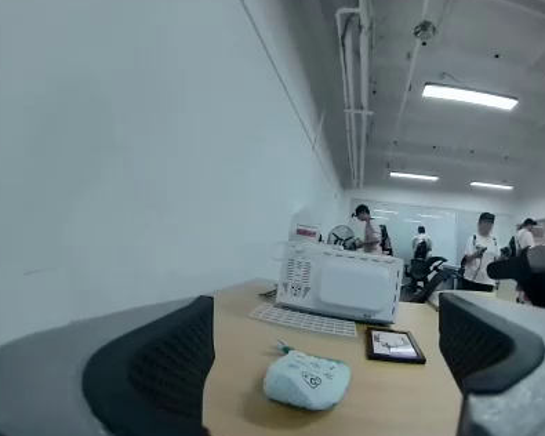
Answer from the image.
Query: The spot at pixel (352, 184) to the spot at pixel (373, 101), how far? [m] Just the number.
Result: 2.49
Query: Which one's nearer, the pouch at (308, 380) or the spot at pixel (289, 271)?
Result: pouch at (308, 380)
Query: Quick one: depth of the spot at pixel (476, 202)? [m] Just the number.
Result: 3.84
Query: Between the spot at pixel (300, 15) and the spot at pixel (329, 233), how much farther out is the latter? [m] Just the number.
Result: 3.28
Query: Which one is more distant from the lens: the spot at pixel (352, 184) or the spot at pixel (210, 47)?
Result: spot at pixel (352, 184)
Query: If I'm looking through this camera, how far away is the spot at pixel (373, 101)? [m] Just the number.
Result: 3.24
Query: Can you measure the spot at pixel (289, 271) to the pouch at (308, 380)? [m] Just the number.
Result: 0.50
